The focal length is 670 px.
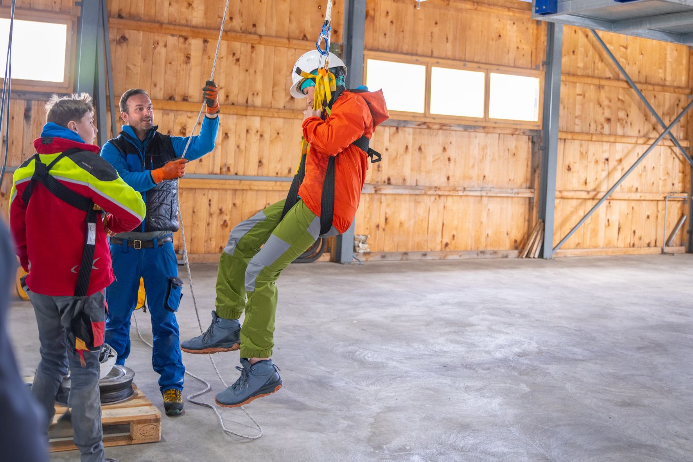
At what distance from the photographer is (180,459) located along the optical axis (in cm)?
387

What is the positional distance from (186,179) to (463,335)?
18.1ft

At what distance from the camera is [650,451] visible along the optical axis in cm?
427

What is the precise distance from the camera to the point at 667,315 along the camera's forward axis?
858cm

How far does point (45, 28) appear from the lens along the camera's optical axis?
9703 millimetres

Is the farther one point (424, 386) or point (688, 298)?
point (688, 298)

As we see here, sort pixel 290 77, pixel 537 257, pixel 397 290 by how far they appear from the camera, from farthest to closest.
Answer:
pixel 537 257 → pixel 290 77 → pixel 397 290

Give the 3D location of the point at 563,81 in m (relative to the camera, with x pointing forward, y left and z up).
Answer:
(13.72, -4.45, 3.05)

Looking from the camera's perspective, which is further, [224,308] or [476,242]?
[476,242]

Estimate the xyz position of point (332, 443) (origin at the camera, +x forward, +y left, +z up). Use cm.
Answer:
(421, 9, -133)

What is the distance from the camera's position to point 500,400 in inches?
202

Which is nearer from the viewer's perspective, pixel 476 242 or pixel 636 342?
pixel 636 342

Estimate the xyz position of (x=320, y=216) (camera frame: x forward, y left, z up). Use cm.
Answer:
(361, 14, 8)

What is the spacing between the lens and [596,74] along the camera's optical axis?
46.3 ft

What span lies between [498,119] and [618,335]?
260 inches

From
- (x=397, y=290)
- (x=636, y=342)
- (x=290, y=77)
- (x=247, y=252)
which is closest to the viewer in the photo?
(x=247, y=252)

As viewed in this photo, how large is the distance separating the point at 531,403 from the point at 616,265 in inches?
352

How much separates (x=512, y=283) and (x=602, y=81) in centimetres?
604

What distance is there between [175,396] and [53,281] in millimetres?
1592

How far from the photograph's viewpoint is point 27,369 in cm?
522

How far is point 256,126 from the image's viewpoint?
1113 cm

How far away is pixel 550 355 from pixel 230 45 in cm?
719

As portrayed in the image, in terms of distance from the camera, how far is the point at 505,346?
671 cm
